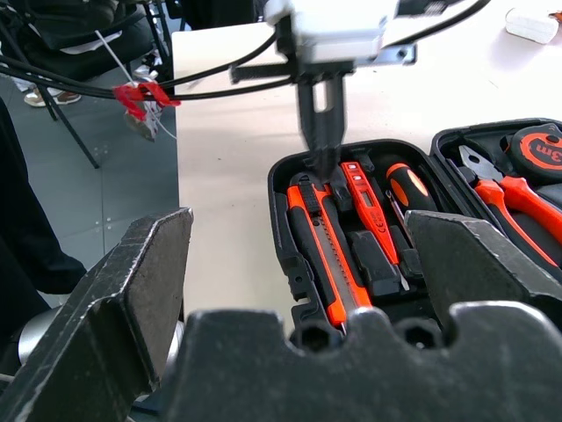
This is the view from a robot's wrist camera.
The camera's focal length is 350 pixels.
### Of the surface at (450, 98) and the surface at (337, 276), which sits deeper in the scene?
The surface at (450, 98)

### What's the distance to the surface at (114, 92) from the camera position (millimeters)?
319 millimeters

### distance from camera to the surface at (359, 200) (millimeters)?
274 millimeters

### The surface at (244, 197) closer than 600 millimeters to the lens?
Yes

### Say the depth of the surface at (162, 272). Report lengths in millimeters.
76 millimeters

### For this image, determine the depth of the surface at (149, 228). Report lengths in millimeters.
76 millimeters

